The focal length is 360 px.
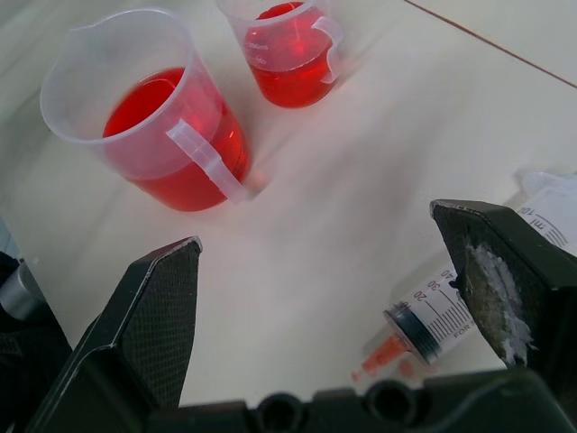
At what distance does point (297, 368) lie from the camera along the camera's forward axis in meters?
0.206

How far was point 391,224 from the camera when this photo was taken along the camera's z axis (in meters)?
0.220

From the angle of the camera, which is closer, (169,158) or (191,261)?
(191,261)

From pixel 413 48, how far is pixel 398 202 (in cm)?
12.4

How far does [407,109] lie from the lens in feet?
0.804

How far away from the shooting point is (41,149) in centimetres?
32.7

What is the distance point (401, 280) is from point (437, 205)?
11.7 cm

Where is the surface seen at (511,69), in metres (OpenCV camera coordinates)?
(0.152, -0.098, 0.235)

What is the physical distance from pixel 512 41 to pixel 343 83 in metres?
0.117

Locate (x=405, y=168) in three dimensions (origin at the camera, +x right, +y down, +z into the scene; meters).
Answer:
(0.079, -0.031, 0.230)

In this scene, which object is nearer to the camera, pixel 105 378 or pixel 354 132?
pixel 105 378

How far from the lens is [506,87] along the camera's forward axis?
0.232 meters

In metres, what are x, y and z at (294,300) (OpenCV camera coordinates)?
(0.007, 0.052, 0.219)

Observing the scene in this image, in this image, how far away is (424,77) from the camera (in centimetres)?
25.1

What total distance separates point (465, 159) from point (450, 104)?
4.3 centimetres

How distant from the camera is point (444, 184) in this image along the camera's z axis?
8.64 inches

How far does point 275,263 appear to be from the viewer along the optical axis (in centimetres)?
23.1

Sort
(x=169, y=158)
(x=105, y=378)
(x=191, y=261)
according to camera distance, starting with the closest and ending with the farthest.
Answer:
(x=105, y=378), (x=191, y=261), (x=169, y=158)

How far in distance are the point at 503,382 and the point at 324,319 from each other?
0.551 ft

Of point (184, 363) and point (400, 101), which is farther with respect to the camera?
point (400, 101)

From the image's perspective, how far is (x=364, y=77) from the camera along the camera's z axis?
0.263m

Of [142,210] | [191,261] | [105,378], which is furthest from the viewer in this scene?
[142,210]

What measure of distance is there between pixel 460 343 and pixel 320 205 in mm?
113
